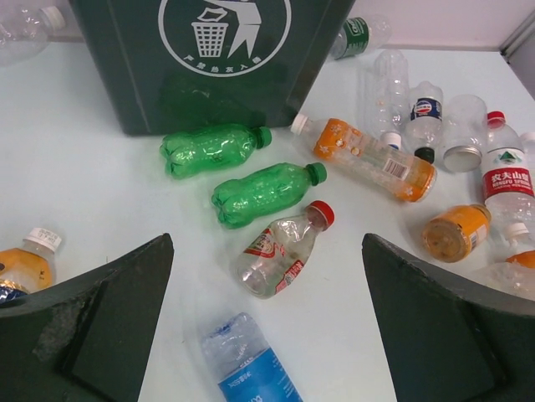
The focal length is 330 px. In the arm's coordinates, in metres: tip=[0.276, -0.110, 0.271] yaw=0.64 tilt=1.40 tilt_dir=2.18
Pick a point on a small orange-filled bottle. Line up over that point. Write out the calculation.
Small orange-filled bottle: pixel (407, 176)
Spot straight below the gripper: (230, 323)
Error right in the image ~ 0.237 m
Error up in the image ~ 0.203 m
Image right, in the arm's axes = (cos(yaw), sin(yaw)) = (cos(0.64), sin(0.64)) = (0.802, 0.597)
Image up, in the arm's axes = (-sin(yaw), cos(yaw)) = (-0.597, 0.802)
Move = error right * image right + error up * image up = 0.237 * (0.802, 0.597) + 0.203 * (-0.597, 0.802) = (0.069, 0.304) m
New position = tip + move = (0.276, -0.110) + (0.069, 0.304) = (0.345, 0.194) m
Length of the move = sqrt(0.069**2 + 0.304**2) = 0.312 m
Lined up before moving (within 0.02 m)? 0.312 >= 0.02, so no
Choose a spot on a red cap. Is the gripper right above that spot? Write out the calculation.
Red cap: pixel (322, 207)
Spot straight below the gripper: (230, 323)
Error right in the image ~ 0.113 m
Error up in the image ~ 0.150 m
Image right, in the arm's axes = (cos(yaw), sin(yaw)) = (cos(0.64), sin(0.64)) = (0.802, 0.597)
Image up, in the arm's axes = (-sin(yaw), cos(yaw)) = (-0.597, 0.802)
Move = error right * image right + error up * image up = 0.113 * (0.802, 0.597) + 0.150 * (-0.597, 0.802) = (0.001, 0.188) m
New position = tip + move = (0.276, -0.110) + (0.001, 0.188) = (0.277, 0.078) m
Length of the move = sqrt(0.001**2 + 0.188**2) = 0.188 m
Lined up (within 0.02 m)? 0.188 >= 0.02, so no
